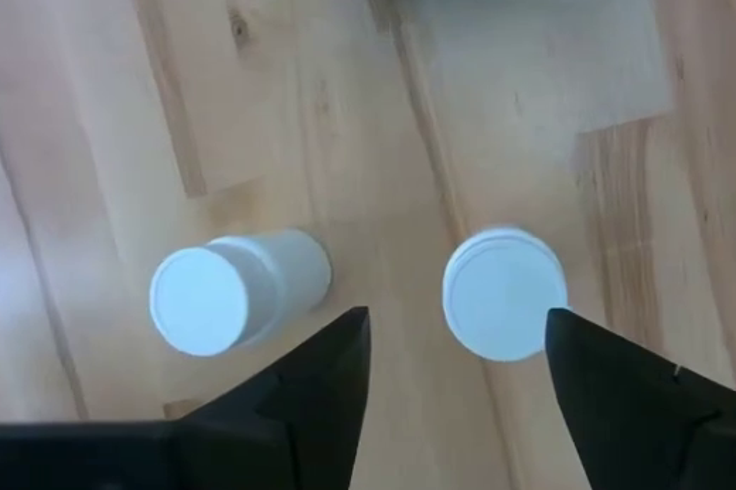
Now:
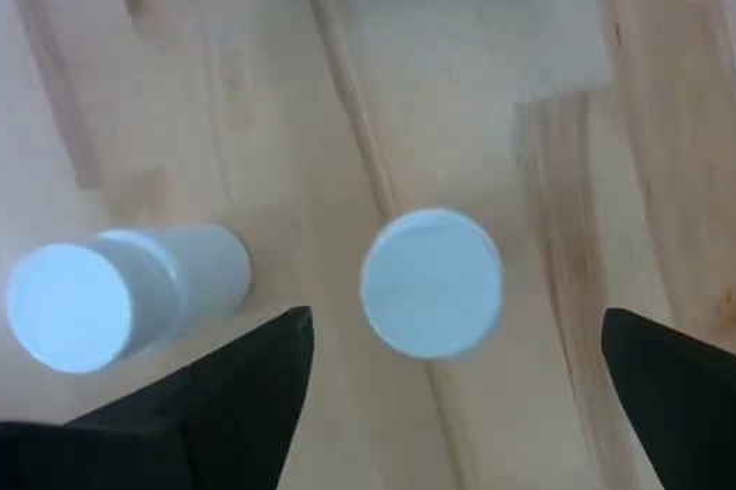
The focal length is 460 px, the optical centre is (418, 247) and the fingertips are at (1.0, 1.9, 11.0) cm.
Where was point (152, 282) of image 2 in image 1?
[260, 282]
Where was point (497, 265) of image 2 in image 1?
[560, 280]
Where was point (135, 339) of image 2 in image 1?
[247, 330]
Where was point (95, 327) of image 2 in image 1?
[216, 319]
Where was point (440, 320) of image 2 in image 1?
[511, 328]
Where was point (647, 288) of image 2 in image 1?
[699, 307]
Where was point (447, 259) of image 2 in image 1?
[519, 275]
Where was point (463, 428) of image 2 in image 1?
[517, 428]
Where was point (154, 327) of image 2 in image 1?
[260, 321]
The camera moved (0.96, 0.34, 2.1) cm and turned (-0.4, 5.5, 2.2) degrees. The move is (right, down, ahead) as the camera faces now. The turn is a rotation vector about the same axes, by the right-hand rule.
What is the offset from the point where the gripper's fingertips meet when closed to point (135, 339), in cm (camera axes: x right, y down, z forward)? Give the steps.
Match in image 1: (247, 330)
Lens distortion: small
Corrected for the turn = (247, 330) rotated by (0.4, -5.5, -2.2) degrees = (198, 338)
Parallax in x = 198 − 135 = 63 px
Pixels from centre = 198 − 418 = -220 px
Depth = (focal length × move right − pixels from centre × move ahead) / parallax = (460 × 0.96 − (-220) × 2.1) / 63 = (441.6 − (-462)) / 63 = 903.6 / 63 = 14.3 cm
Right of the camera = (x − centre x) × depth / focal length = (135 − 418) × 14.3 / 460 = -8.8 cm
Down from the camera = (y − centre y) × depth / focal length = (339 − 247) × 14.3 / 460 = 2.9 cm
Offset = (right, down, depth) − fingertips = (-8.8, 2.9, 14.3) − (1.0, 1.9, 11.0) = (-9.8, 1.0, 3.3) cm
If I closed now, would that point be between the fingertips? no
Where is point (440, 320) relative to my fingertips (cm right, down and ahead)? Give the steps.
Match in image 1: (511, 328)
Lens distortion: small
Corrected for the turn = (511, 328) rotated by (0.4, -5.5, -2.2) degrees = (469, 321)
Parallax in x = 469 − 440 = 29 px
Pixels from centre = 469 − 418 = 51 px
Depth = (focal length × move right − pixels from centre × move ahead) / parallax = (460 × 0.96 − 51 × 2.1) / 29 = (441.6 − 107.1) / 29 = 334.5 / 29 = 11.5 cm
Right of the camera = (x − centre x) × depth / focal length = (440 − 418) × 11.5 / 460 = 0.6 cm
Down from the camera = (y − centre y) × depth / focal length = (320 − 247) × 11.5 / 460 = 1.8 cm
Offset = (right, down, depth) − fingertips = (0.6, 1.8, 11.5) − (1.0, 1.9, 11.0) = (-0.4, -0.1, 0.5) cm
If I closed now, would that point be between the fingertips? maybe
